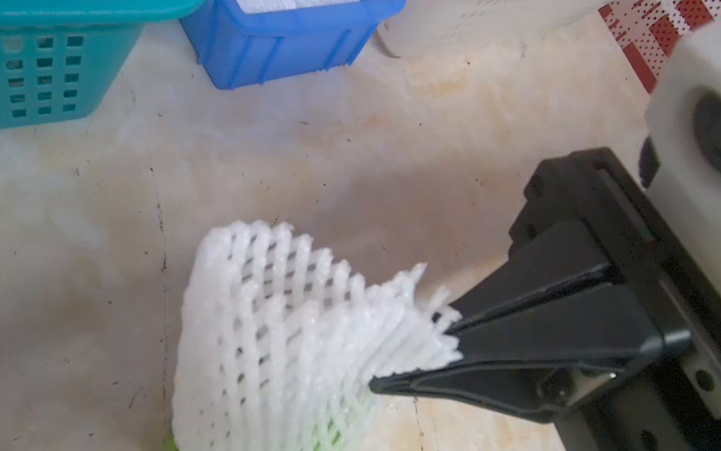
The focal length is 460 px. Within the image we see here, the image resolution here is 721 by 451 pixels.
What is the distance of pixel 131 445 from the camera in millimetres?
188

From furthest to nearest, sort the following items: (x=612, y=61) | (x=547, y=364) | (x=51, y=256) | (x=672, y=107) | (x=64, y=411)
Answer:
1. (x=612, y=61)
2. (x=51, y=256)
3. (x=64, y=411)
4. (x=547, y=364)
5. (x=672, y=107)

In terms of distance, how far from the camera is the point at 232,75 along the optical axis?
28.3 cm

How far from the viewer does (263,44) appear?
0.27 metres

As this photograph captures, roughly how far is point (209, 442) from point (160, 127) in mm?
183

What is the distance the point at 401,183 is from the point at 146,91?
0.573 ft

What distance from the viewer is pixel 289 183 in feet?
0.95

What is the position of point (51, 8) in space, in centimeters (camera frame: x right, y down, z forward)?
(-9.4, -6.1, 13.9)

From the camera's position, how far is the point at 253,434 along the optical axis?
0.13 metres

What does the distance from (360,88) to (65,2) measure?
0.771ft

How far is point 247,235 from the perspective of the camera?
0.399ft

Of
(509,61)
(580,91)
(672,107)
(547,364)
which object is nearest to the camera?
(672,107)

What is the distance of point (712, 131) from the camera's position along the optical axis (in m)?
0.11

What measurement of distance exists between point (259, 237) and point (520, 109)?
0.39 metres

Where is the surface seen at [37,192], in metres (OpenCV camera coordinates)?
(-0.156, -0.015, 0.212)

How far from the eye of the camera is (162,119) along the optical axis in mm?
263

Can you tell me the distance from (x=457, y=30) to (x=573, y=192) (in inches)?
9.61

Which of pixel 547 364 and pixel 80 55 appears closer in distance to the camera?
pixel 547 364

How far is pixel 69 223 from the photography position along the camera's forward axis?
0.21 meters

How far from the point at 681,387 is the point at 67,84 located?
0.835 ft

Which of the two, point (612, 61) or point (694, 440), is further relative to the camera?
point (612, 61)

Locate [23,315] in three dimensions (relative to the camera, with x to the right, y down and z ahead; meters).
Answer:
(-0.148, 0.037, 0.188)

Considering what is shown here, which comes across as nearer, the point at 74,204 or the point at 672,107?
the point at 672,107
